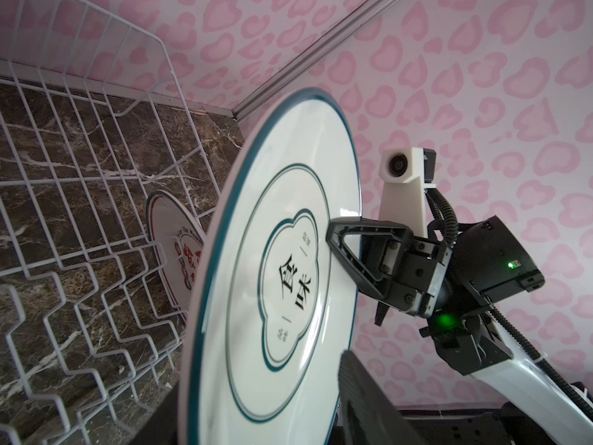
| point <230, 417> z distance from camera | 0.094 meters |
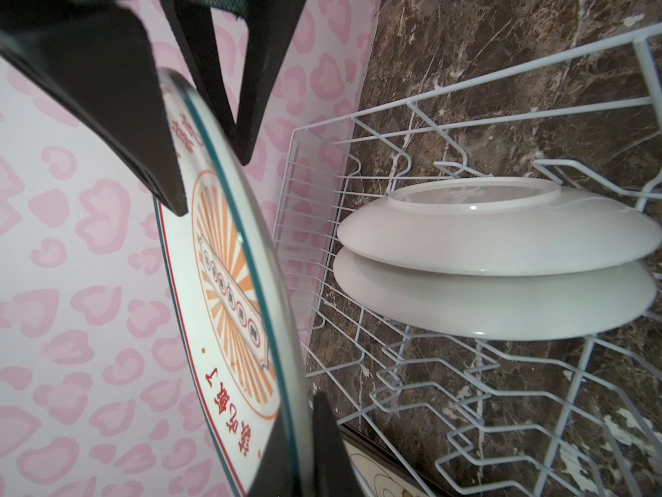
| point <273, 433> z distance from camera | 0.067 meters |
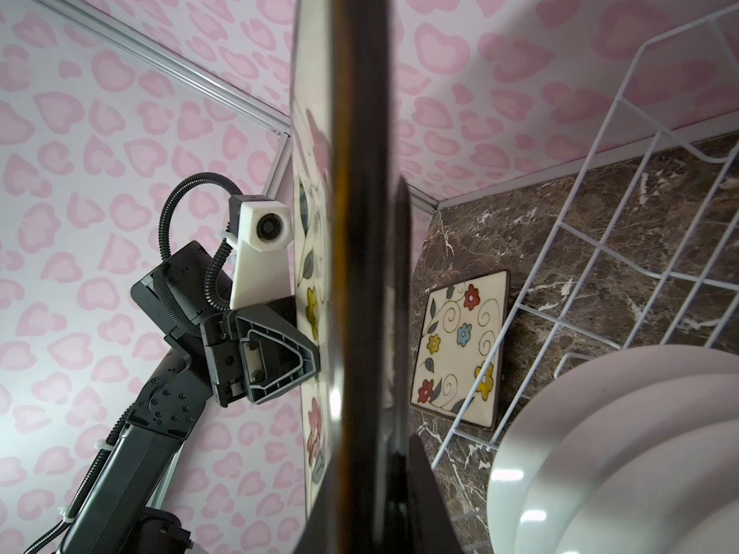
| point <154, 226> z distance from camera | 0.671 meters |
